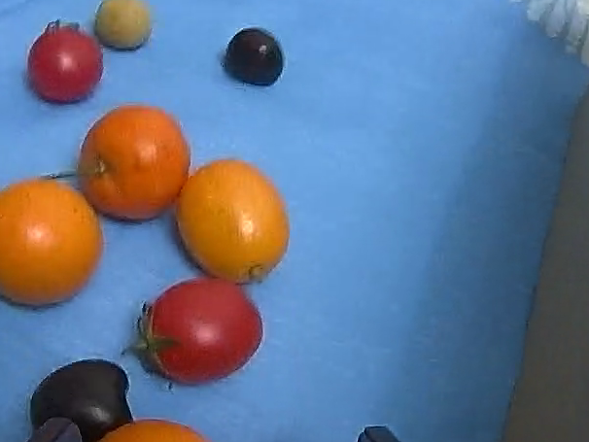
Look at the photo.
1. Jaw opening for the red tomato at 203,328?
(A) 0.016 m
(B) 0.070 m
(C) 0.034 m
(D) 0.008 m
(C)
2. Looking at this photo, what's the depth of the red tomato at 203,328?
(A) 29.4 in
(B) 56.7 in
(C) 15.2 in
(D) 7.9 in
(D)
